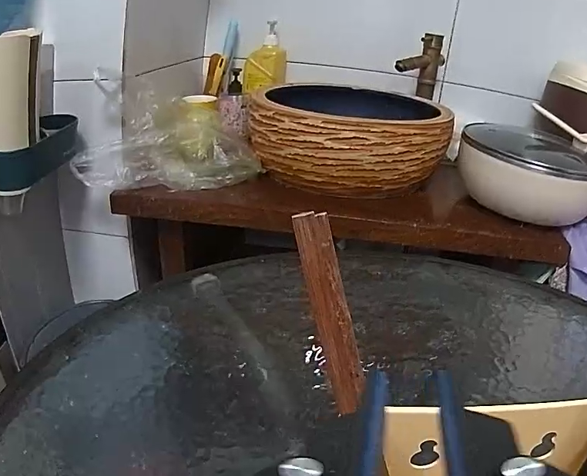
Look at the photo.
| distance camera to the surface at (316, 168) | 76.5 centimeters |
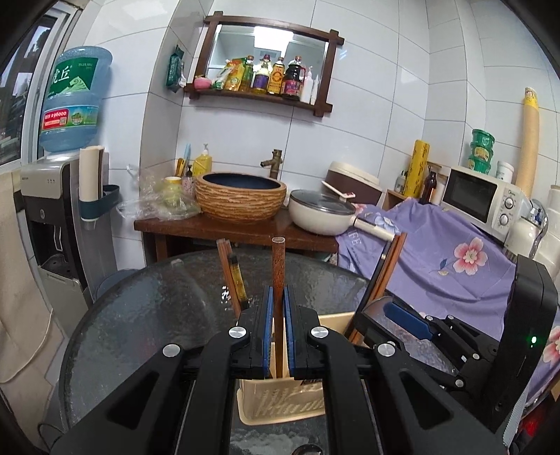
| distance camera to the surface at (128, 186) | 67.4 centimeters |
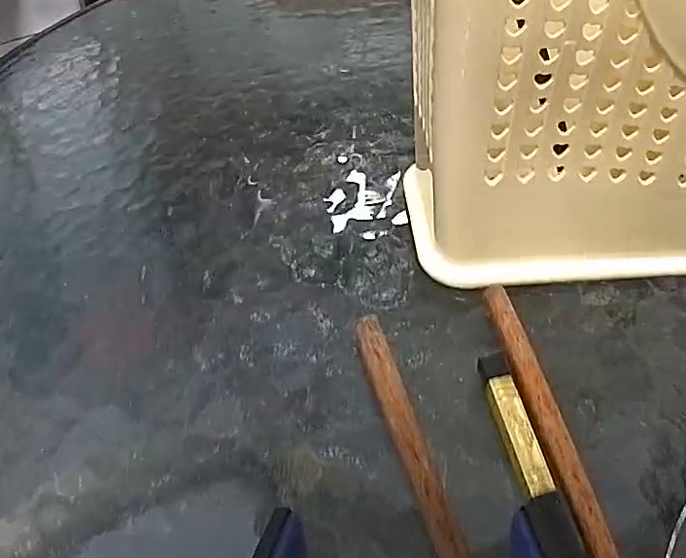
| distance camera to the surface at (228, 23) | 35.6 centimeters |
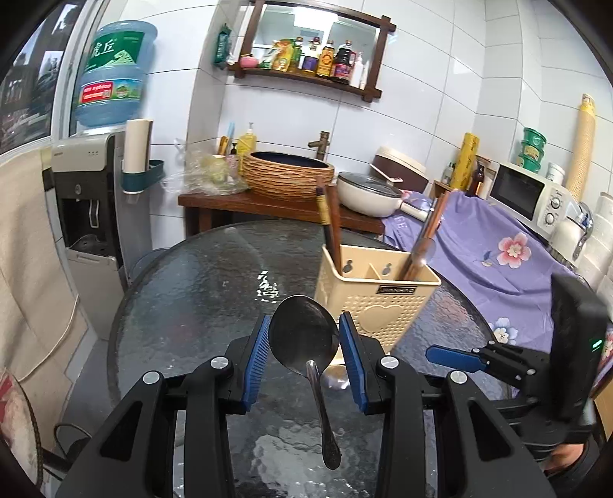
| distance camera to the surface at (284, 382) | 27.5 centimeters |
